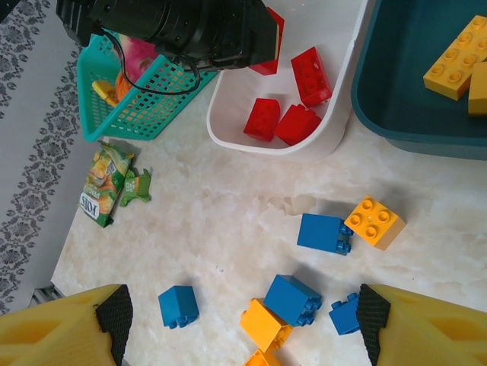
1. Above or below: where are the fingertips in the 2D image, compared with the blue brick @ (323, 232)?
below
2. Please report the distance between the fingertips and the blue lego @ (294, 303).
about 19.8 cm
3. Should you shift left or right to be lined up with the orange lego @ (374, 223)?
right
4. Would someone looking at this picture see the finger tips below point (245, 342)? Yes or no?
no
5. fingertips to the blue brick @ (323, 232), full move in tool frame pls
7.4 cm right, then 8.5 cm down, then 16.0 cm forward
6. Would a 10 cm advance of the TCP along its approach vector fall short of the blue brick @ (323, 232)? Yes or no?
yes
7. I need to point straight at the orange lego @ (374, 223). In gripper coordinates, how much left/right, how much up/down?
10.8 cm right, then 6.1 cm down
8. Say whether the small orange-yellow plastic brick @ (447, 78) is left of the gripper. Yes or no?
no
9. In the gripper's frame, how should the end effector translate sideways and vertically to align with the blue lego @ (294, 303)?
4.7 cm right, then 14.2 cm down
